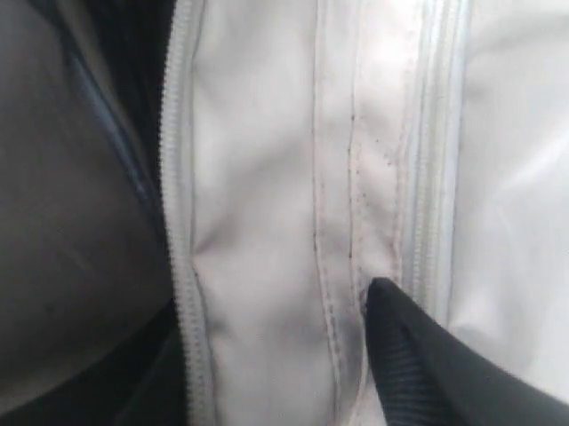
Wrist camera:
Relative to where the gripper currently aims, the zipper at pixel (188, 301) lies 2.3 centimetres to the left and 1.4 centimetres up.
